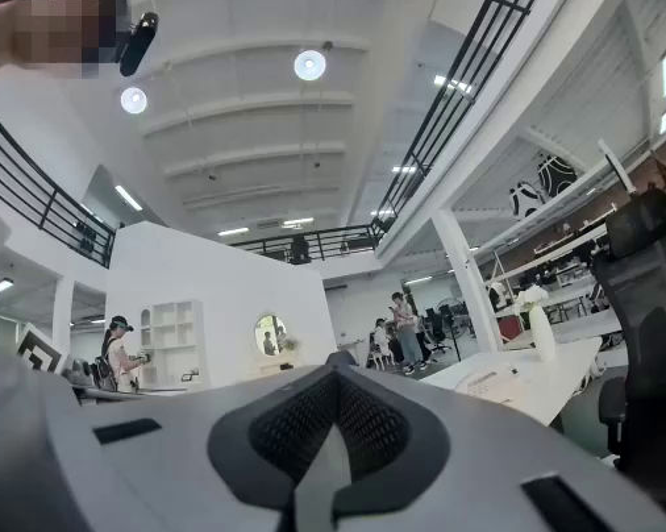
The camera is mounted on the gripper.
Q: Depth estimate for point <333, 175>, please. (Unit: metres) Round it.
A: about 6.76 m
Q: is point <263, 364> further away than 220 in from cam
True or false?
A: false
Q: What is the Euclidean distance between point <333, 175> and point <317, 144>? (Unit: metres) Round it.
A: about 1.40 m
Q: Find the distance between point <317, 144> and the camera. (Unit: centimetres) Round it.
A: about 555 cm
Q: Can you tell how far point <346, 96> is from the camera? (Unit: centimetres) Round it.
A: about 430 cm
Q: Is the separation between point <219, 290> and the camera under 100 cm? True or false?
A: false
